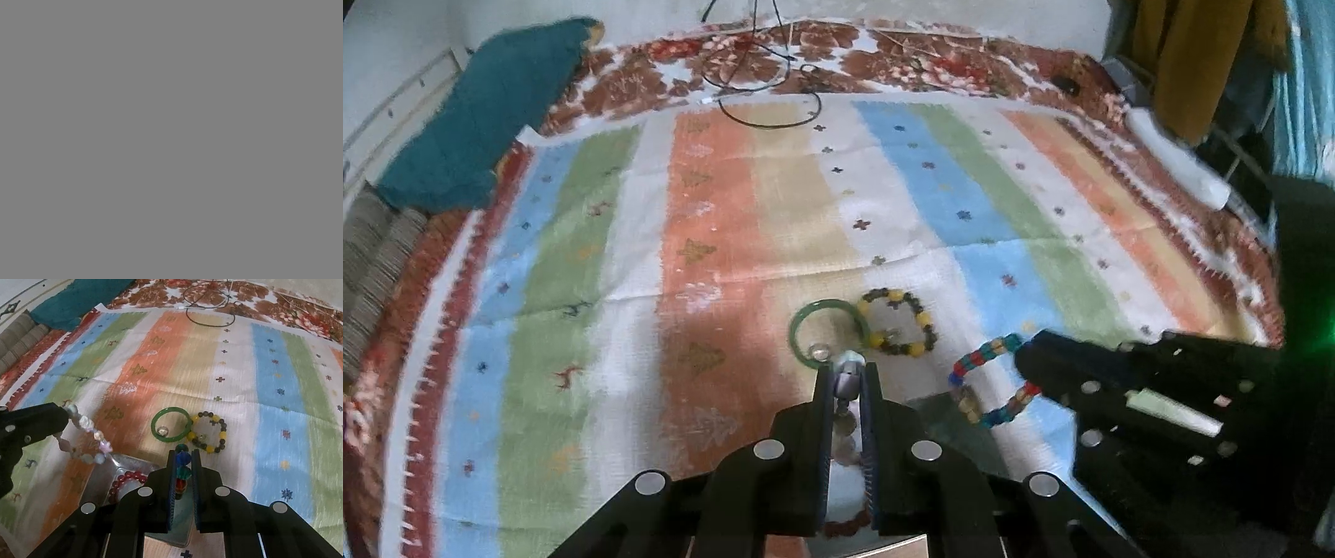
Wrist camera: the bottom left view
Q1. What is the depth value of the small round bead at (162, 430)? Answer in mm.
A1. 324 mm.

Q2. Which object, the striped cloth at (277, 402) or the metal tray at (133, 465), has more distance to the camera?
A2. The striped cloth.

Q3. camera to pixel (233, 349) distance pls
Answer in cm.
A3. 44.7 cm.

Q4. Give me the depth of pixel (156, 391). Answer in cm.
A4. 37.5 cm.

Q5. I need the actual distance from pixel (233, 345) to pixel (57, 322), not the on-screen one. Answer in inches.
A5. 28.7 in.

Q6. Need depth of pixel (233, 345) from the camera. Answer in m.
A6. 0.459 m.

